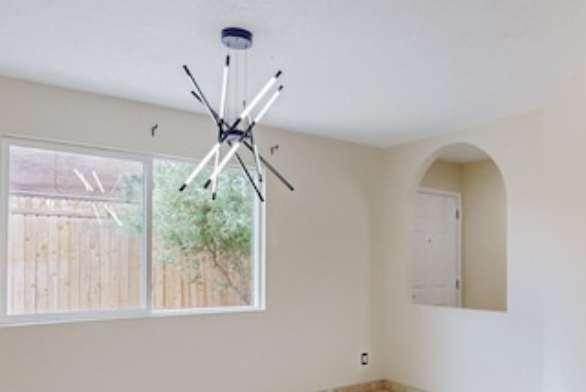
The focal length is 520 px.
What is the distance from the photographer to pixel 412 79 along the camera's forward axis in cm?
336

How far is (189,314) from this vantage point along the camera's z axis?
155 inches

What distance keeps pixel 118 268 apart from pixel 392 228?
103 inches

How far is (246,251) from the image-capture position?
4.40 m

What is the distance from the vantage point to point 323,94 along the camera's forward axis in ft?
12.0

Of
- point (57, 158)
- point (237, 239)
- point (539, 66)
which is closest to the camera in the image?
point (539, 66)

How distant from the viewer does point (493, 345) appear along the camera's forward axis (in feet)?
13.2

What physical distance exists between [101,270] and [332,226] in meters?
2.07

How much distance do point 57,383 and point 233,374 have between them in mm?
1299

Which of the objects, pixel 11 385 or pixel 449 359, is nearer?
pixel 11 385

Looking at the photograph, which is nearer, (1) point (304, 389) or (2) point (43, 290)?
(2) point (43, 290)

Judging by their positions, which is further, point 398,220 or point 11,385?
point 398,220

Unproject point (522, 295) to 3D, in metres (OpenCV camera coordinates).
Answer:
(1.79, 0.78, 3.88)

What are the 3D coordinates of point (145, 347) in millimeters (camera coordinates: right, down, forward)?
(-1066, 1108, 3707)

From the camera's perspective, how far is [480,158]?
19.2 ft

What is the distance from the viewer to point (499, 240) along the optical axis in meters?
5.85

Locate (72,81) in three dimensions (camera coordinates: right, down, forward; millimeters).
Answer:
(-1405, -709, 3501)

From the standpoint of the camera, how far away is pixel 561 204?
3.42 metres

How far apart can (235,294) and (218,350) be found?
499 mm

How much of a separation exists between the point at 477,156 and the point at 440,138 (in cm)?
126

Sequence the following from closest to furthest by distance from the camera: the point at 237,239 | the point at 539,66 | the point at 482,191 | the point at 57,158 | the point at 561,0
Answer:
the point at 561,0 < the point at 539,66 < the point at 57,158 < the point at 237,239 < the point at 482,191

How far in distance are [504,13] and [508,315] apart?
244 cm

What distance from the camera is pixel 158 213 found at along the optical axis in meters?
3.99
